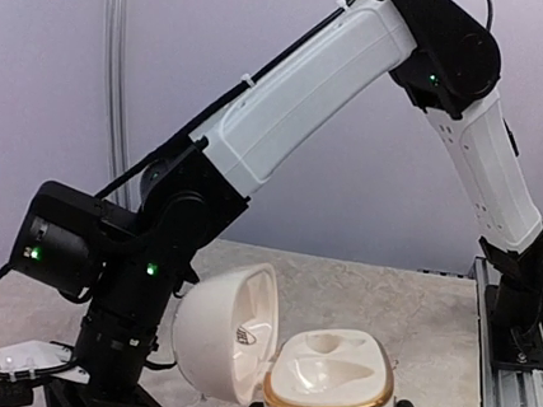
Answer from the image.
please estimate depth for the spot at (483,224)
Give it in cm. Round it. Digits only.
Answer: 45
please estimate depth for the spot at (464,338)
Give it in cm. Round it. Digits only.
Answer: 50
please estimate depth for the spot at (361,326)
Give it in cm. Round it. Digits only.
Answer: 54
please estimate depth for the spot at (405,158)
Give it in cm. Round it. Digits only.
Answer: 72
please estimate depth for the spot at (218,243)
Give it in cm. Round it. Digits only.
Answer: 78
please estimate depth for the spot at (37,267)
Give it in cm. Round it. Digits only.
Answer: 28
